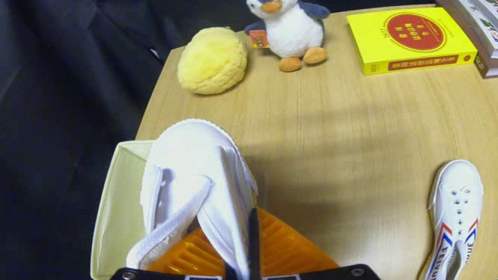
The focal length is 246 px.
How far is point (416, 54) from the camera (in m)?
0.373
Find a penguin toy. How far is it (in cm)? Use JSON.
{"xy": [286, 23], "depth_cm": 44.9}
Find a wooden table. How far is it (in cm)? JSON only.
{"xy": [369, 138], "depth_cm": 36.9}
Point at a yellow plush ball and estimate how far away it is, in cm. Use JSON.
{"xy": [213, 60], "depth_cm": 48.6}
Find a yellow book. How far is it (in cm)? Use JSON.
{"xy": [409, 41], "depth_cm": 39.5}
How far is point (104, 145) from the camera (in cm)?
90.5
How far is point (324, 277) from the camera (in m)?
0.063
